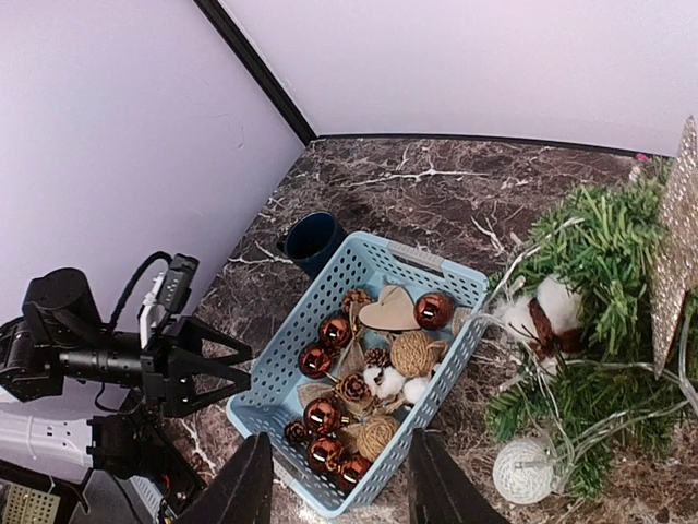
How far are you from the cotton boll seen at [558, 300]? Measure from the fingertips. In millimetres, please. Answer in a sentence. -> The cotton boll seen at [558, 300] lies roughly 142 mm from the fingertips.
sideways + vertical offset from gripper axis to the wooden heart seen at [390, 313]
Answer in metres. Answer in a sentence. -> The in-plane displacement from the gripper axis to the wooden heart seen at [390, 313] amounts to 0.06 m to the right and 0.18 m down.
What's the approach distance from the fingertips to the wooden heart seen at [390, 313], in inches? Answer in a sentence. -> Moving straight along its axis, the tool tip reaches the level of the wooden heart seen at [390, 313] after 13 in.
